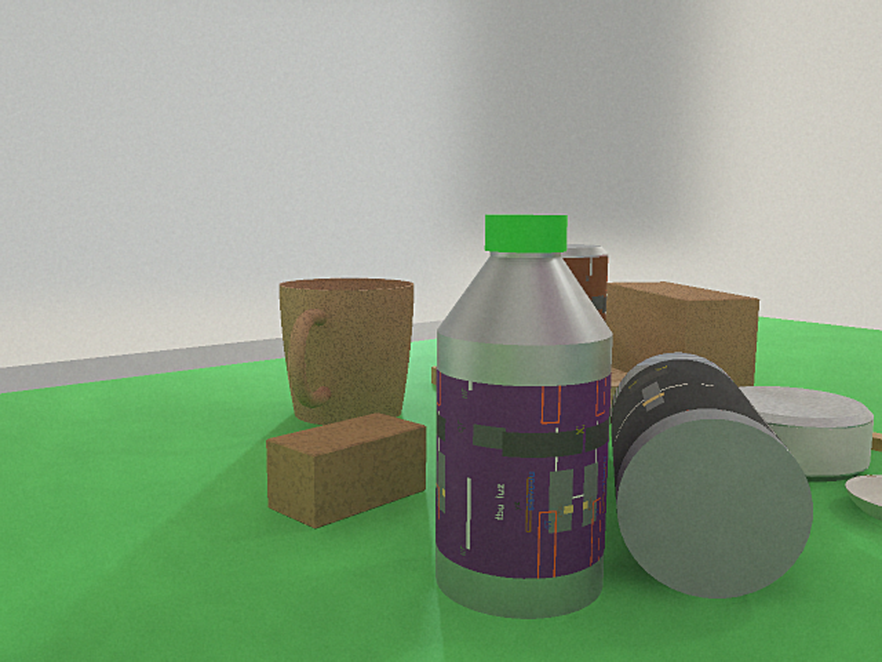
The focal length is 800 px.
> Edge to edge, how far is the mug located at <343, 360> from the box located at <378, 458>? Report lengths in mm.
73
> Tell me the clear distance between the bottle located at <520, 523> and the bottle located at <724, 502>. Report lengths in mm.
4
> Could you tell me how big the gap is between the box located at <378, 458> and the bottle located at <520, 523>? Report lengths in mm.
61
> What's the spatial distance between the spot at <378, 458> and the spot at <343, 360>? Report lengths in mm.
145
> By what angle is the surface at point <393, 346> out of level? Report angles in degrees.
85
